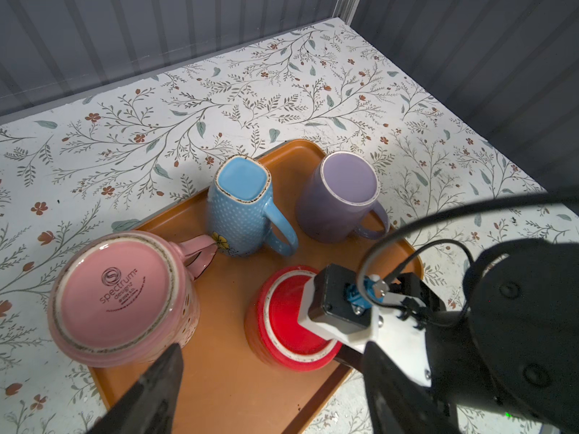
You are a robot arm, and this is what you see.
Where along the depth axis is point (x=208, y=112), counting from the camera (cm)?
The depth is 39.8 cm.
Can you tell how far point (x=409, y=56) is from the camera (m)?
Roughly 0.607 m.
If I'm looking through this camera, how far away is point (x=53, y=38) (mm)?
That's 314 mm.
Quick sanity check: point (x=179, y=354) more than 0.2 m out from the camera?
no
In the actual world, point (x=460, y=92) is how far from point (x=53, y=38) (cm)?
Approximately 74.8 cm.
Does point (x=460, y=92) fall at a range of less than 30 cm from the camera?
no
